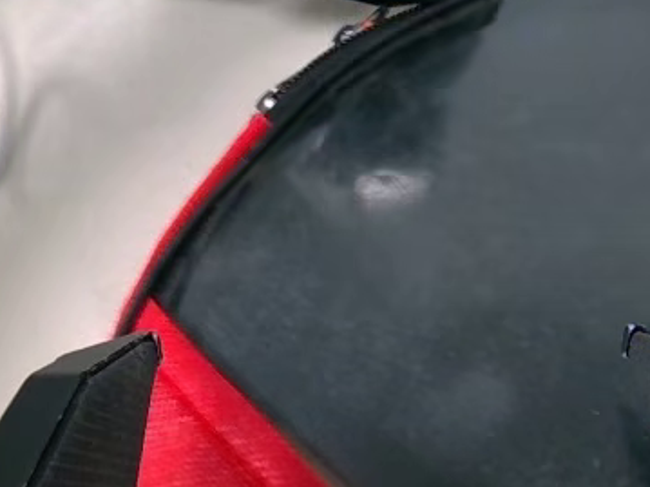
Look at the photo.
Need the closer of the surface at (437,317) and the surface at (2,17) to the camera.

The surface at (437,317)

Need the closer of the surface at (254,154) and the surface at (8,205) to the camera.

The surface at (254,154)

Need the closer of the surface at (58,109) and the surface at (502,227) to the camera.

The surface at (502,227)

I need to know if the surface at (218,257) is closer than 3.4 inches to the camera.

Nope

